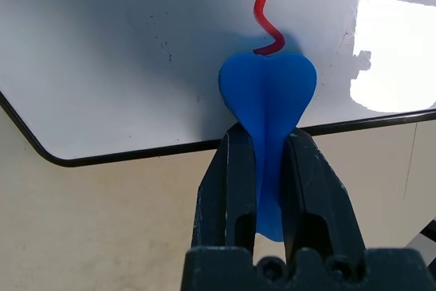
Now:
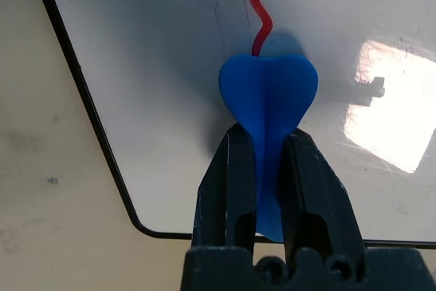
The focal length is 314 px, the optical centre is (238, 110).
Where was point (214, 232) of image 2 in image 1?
on the gripper
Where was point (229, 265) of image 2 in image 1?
on the gripper
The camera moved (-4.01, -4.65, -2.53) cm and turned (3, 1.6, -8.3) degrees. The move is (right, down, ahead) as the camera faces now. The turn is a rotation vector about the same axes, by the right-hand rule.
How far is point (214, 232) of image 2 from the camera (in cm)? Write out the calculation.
Same point in image 1: it moves with the camera, so can't triangulate
Estimated depth ≈ 7.5 cm
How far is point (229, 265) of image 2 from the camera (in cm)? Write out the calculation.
Same point in image 1: it moves with the camera, so can't triangulate
Estimated depth ≈ 6.0 cm
